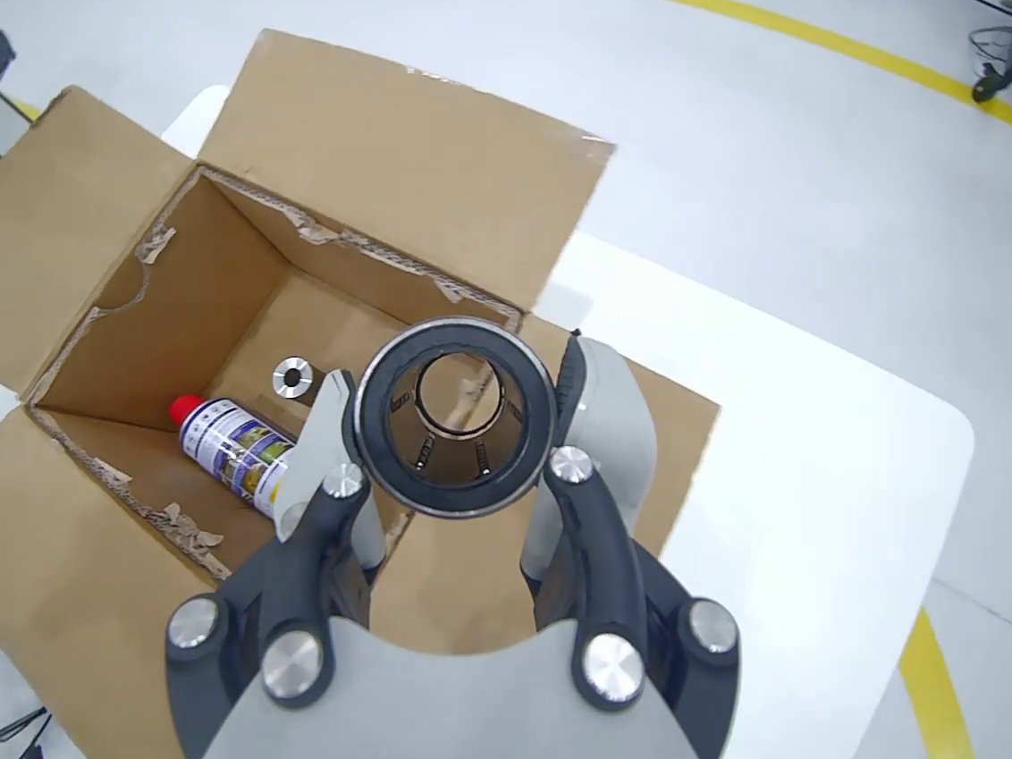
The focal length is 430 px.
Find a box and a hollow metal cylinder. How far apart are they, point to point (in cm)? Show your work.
Box: pixel (353, 200), depth ≈ 29.5 cm
Hollow metal cylinder: pixel (448, 449), depth ≈ 11.5 cm
Gap across the image ≈ 15.8 cm
Depth gap = 29.5 − 11.5 = 18.0 cm
Total distance = √(gap across the image² + depth gap²) = √(15.8² + 18.0²) = 24.0 cm
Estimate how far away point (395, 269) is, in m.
0.303
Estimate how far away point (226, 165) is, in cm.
32.7
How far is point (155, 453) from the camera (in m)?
0.357
